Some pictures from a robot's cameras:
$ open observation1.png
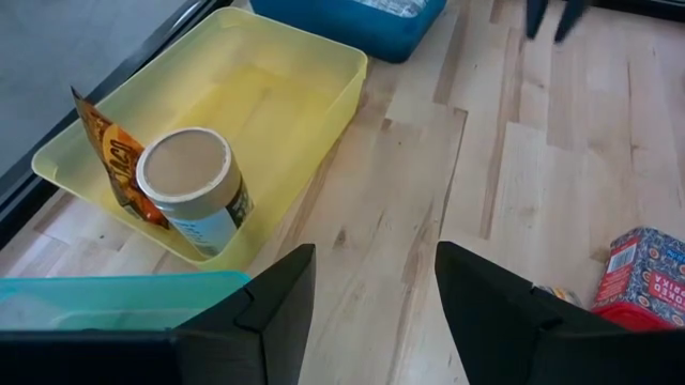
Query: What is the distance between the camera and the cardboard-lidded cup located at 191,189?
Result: 20.8 centimetres.
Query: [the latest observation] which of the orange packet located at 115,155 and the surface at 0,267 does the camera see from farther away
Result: The surface at 0,267.
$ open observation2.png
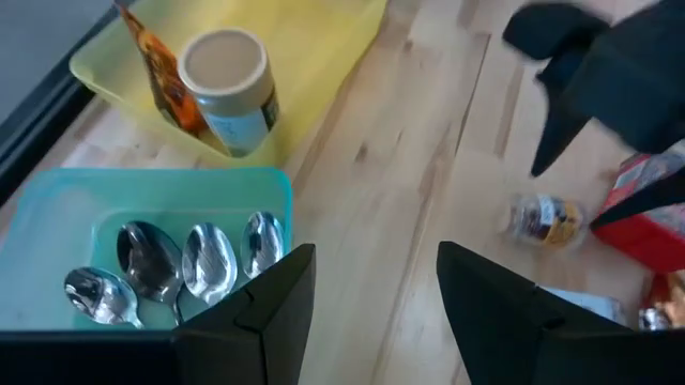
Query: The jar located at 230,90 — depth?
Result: 21.9 centimetres.
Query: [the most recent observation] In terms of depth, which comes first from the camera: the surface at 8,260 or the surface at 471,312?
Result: The surface at 471,312.
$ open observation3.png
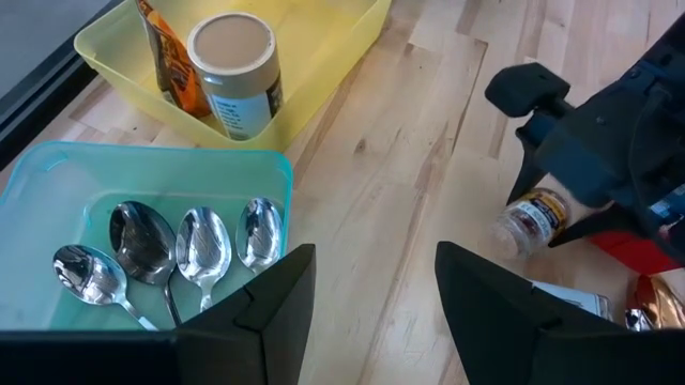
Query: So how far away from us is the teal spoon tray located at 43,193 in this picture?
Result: 25.2 centimetres.
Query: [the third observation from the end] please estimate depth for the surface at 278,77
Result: 42.0 centimetres.
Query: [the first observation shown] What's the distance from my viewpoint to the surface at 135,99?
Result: 34.8 centimetres.
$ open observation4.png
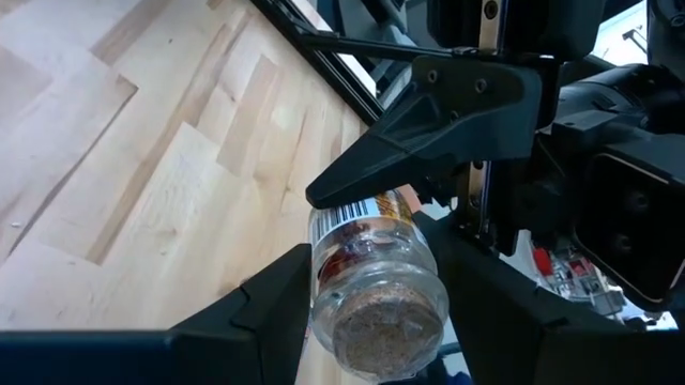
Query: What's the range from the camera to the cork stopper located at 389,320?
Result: 8.0 centimetres.
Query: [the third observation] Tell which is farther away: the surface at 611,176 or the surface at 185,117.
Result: The surface at 185,117.
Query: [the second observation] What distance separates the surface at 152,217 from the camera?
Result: 30.1 centimetres.
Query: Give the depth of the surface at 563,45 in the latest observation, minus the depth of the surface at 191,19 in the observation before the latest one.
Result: -26.7 centimetres.
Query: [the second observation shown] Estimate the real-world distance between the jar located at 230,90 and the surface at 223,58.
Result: 2.8 centimetres.
